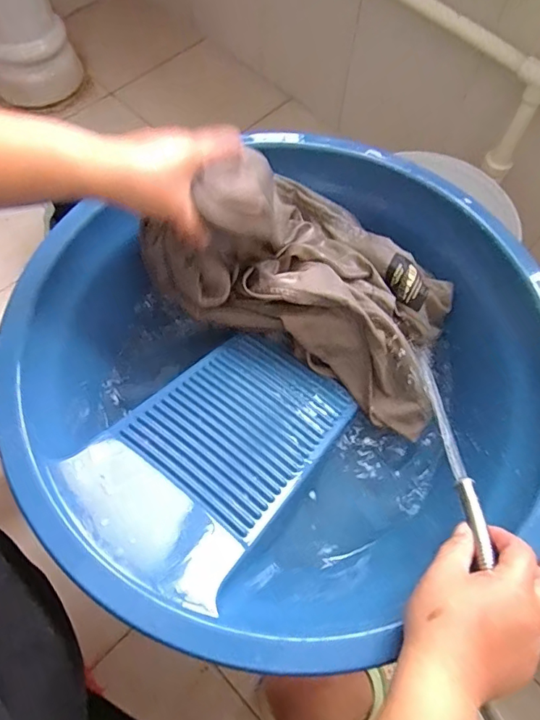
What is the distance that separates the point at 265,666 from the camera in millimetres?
318

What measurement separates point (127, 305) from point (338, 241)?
0.793 ft

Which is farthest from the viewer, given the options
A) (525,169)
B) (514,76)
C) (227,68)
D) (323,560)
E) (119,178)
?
(227,68)

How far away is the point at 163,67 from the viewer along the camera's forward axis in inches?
46.71

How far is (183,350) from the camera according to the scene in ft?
1.798

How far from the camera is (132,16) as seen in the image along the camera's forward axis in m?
1.358

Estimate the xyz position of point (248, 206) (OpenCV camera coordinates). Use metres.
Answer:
(-0.018, -0.128, 0.409)

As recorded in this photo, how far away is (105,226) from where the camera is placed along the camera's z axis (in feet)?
1.608

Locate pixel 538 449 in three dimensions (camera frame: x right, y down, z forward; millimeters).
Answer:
(224, 74, 407)

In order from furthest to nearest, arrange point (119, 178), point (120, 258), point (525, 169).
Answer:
point (525, 169) > point (120, 258) > point (119, 178)

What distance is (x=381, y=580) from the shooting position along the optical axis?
438mm

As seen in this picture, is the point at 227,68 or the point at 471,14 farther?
the point at 227,68

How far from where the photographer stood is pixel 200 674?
674 mm

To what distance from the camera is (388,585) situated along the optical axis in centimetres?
43.4

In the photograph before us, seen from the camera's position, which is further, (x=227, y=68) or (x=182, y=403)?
(x=227, y=68)

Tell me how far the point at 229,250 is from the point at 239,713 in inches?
23.51

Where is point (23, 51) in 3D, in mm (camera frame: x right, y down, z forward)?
(-535, -669, 1059)

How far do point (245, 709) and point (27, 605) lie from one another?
0.450m

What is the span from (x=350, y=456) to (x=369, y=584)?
0.119 m

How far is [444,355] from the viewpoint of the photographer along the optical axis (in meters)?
0.547

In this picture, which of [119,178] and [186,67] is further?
[186,67]

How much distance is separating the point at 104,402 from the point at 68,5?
1.460 metres

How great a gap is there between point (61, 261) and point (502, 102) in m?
0.776
